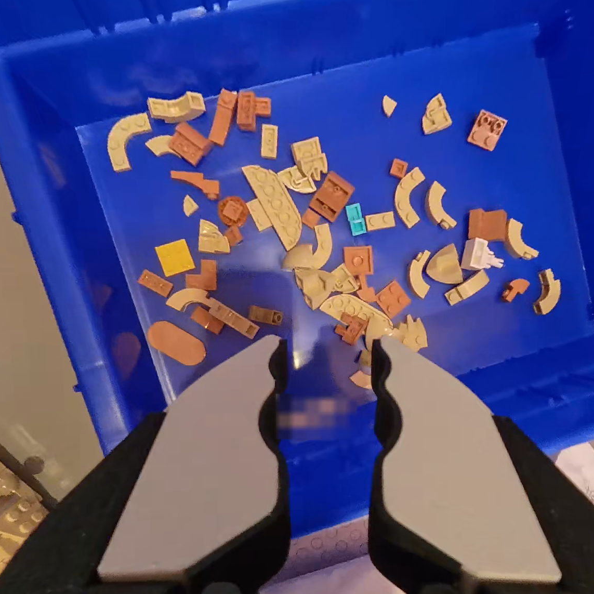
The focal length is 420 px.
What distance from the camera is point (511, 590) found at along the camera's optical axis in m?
0.05

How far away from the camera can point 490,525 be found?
0.202 feet

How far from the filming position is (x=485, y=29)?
25.5cm

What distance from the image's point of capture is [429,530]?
2.41 inches

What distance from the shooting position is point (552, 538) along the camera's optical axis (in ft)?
0.19

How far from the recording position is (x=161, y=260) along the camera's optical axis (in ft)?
0.78

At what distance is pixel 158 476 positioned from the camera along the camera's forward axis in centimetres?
7.5

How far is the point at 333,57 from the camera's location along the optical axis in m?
0.24

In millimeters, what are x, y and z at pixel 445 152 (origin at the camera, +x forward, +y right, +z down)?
(252, 87, -78)

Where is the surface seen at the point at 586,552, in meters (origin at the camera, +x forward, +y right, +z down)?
(0.056, 0.046, 0.041)

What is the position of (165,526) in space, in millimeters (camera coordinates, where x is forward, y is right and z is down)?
(65, -21, 38)

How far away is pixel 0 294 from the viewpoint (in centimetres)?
23.6
